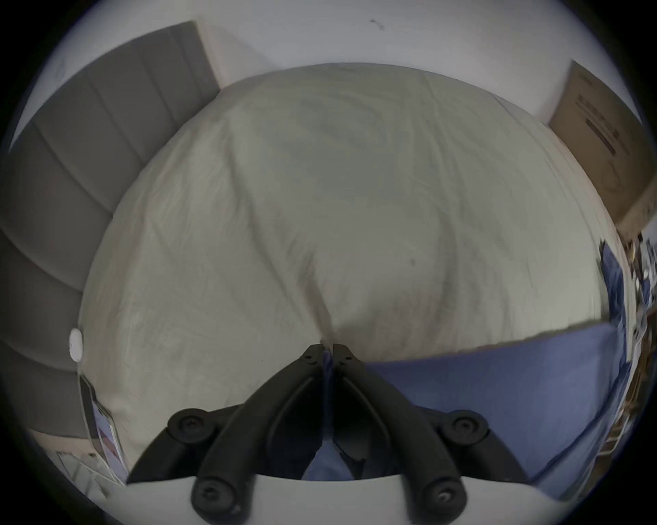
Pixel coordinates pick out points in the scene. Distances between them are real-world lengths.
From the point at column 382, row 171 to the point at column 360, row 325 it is 135 mm.
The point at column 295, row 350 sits 108 mm from the camera.
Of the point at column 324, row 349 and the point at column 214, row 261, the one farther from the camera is the point at column 214, row 261.
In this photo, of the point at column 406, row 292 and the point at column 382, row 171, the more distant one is the point at column 382, row 171.
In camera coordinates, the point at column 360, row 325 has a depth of 111 mm.
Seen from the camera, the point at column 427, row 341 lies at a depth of 103 mm.
